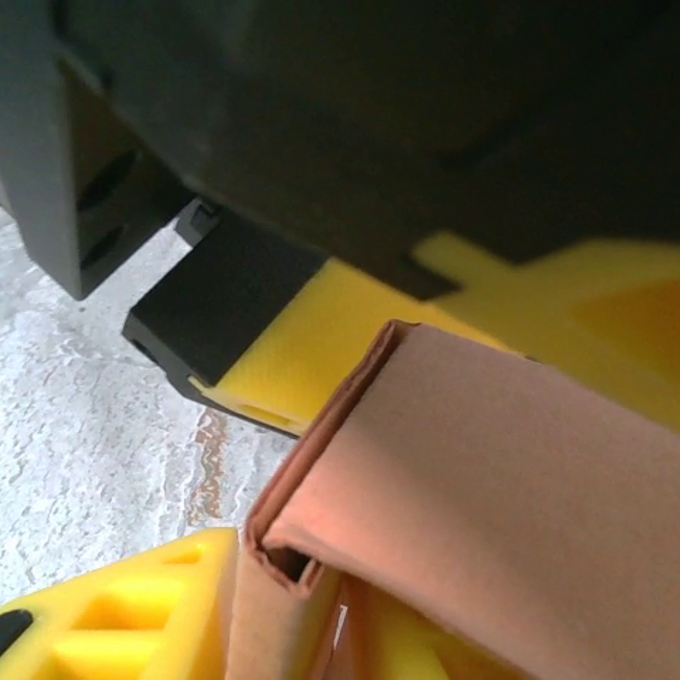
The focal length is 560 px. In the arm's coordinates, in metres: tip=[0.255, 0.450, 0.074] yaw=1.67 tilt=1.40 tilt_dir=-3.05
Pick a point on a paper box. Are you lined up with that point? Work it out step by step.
Paper box: pixel (509, 466)
Going straight down, the gripper lands: below the picture
Error right in the picture ~ 0.025 m
Error up in the picture ~ -0.008 m (measured in the arm's xy plane; from this camera angle, the point appears above the landing spot)
Picture right, in the arm's axes = (cos(yaw), sin(yaw)) = (cos(1.67), sin(1.67)) = (-0.099, 0.995)
Picture up, in the arm's axes = (-sin(yaw), cos(yaw)) = (-0.995, -0.099)
Move = error right * picture right + error up * picture up = 0.025 * (-0.099, 0.995) + (-0.008) * (-0.995, -0.099) = (0.005, 0.026) m
New position = tip + move = (0.255, 0.450) + (0.005, 0.026) = (0.260, 0.476) m
Length of the move = sqrt(0.005**2 + 0.026**2) = 0.026 m
Lined up (within 0.02 m)? 0.026 >= 0.02, so no
